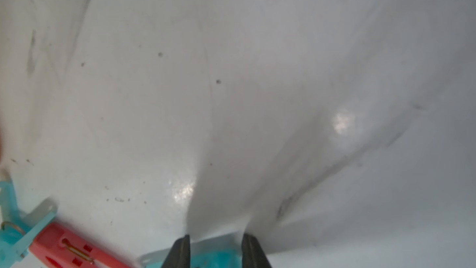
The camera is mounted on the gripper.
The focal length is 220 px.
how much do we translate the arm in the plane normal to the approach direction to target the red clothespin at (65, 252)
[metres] Centering the claw on the red clothespin at (65, 252) means moving it 0.076 meters left and 0.014 meters down.
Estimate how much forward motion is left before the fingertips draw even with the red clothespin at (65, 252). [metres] The forward offset of the red clothespin at (65, 252) from the gripper's fingertips along the gripper's pointing direction is 0.009 meters.
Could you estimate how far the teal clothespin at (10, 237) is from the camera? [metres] In this image, the depth of the teal clothespin at (10, 237) is roughly 0.115 meters.
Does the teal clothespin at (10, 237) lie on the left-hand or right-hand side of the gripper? Relative to the end effector, the teal clothespin at (10, 237) falls on the left.
